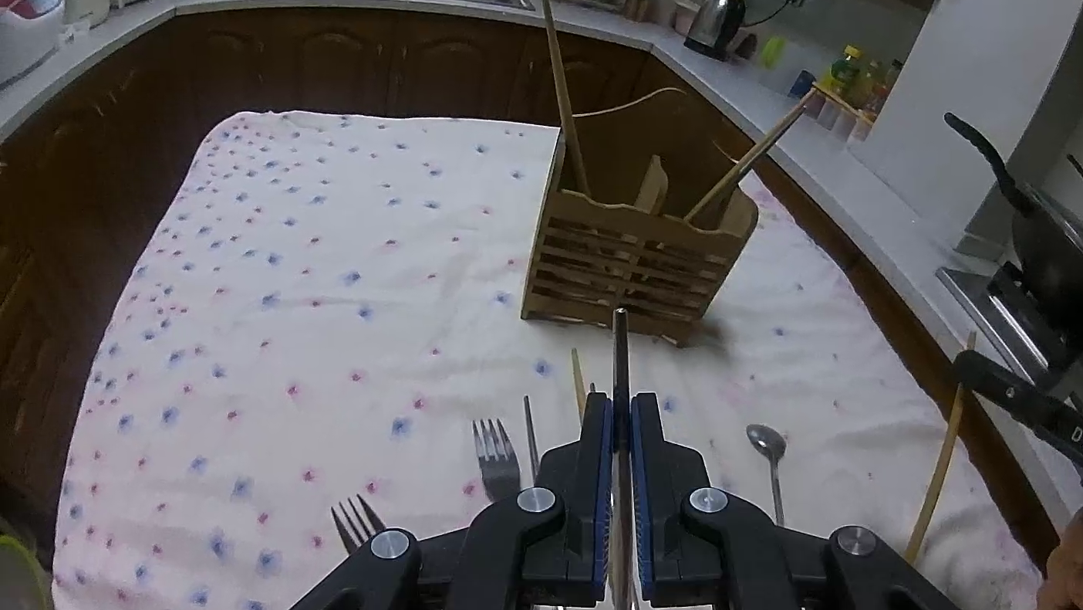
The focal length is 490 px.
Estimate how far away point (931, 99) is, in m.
0.90
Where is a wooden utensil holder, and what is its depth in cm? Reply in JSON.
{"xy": [604, 255], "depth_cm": 33.8}
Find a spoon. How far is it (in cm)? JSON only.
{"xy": [767, 439], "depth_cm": 37.7}
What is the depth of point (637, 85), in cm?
141.2
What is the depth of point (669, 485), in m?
0.08
